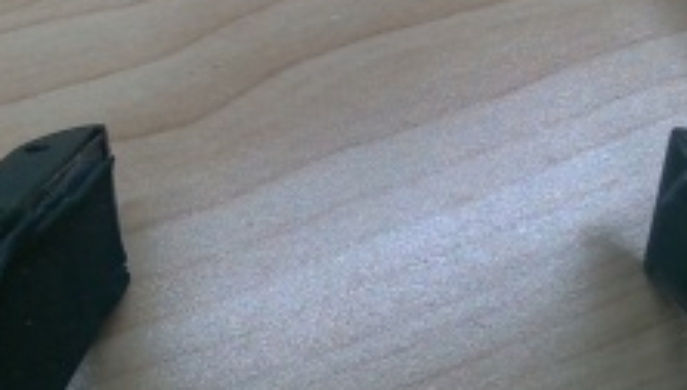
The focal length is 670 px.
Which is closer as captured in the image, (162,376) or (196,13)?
(162,376)

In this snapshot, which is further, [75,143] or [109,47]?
[109,47]

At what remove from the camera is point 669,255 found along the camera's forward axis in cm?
9.3

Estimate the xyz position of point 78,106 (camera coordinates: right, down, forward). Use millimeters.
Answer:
(-46, -15, 116)

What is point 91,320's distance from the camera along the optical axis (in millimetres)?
87

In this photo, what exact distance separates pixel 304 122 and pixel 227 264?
0.028 m

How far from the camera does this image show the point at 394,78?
11.9 centimetres

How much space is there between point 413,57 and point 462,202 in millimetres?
29

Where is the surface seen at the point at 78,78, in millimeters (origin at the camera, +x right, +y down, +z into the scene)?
(-47, -21, 118)

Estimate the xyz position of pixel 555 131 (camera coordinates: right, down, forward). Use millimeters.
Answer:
(37, -11, 116)

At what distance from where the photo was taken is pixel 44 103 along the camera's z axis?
0.116 metres

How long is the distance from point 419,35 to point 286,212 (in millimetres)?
42

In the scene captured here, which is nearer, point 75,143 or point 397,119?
point 75,143

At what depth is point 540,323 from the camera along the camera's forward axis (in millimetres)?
103

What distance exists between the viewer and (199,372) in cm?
10.0

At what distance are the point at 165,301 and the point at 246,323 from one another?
0.043 ft

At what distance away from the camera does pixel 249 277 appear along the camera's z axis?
0.105 m

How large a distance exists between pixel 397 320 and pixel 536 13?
0.064 m

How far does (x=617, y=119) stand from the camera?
0.117 meters

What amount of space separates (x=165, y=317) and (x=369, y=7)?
0.066 m

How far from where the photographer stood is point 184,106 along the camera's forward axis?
0.382 ft
